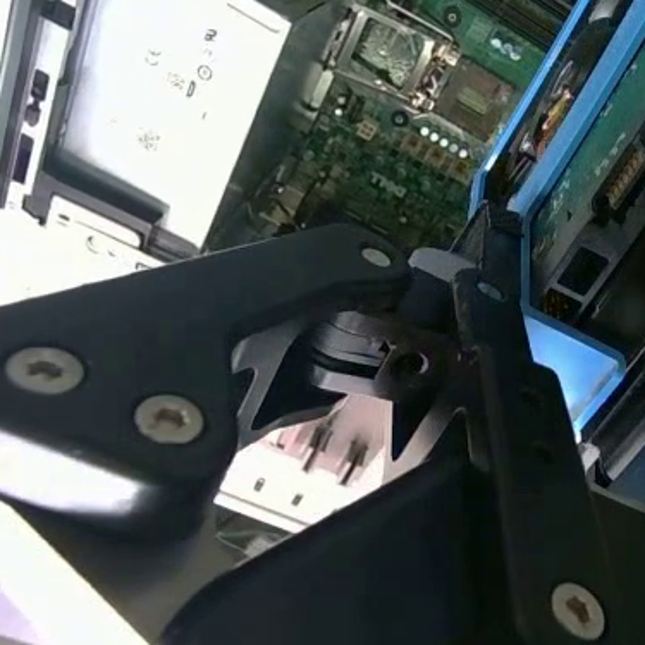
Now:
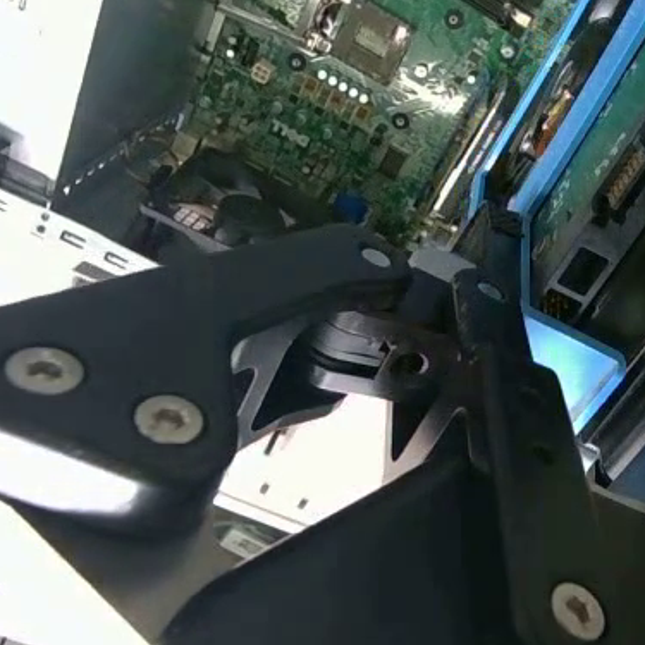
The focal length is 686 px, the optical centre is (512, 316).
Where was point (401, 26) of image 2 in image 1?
[503, 86]
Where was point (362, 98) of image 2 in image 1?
[461, 153]
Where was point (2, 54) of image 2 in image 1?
[165, 135]
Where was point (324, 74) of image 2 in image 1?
[426, 131]
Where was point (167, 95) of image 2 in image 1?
[276, 150]
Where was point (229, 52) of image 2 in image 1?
[337, 110]
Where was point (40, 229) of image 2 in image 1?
hidden
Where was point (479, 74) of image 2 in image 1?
hidden
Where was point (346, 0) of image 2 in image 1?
[452, 63]
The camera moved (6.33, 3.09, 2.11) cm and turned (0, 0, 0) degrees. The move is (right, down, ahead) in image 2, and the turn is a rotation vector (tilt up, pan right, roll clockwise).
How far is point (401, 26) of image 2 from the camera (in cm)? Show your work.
Same point in image 1: (503, 86)
Lens distortion: small
Without the rotation = (503, 86) rotated by (0, 0, 0) degrees = (503, 86)
Disparity in x = 503 − 401 = 102 px
Pixels from centre = 503 − 512 = -9 px
Depth = (focal length × move right − pixels from centre × move ahead) ÷ disparity = (686 × 6.33 − (-9) × 2.11) ÷ 102 = (4342.38 − (-18.99)) ÷ 102 = 4361.37 ÷ 102 = 42.8 cm
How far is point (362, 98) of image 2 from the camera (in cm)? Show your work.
Same point in image 1: (461, 153)
Lens distortion: small
Without the rotation = (461, 153) rotated by (0, 0, 0) degrees = (461, 153)
Disparity in x = 461 − 362 = 99 px
Pixels from centre = 461 − 512 = -51 px
Depth = (focal length × move right − pixels from centre × move ahead) ÷ disparity = (686 × 6.33 − (-51) × 2.11) ÷ 99 = (4342.38 − (-107.61)) ÷ 99 = 4449.99 ÷ 99 = 44.9 cm
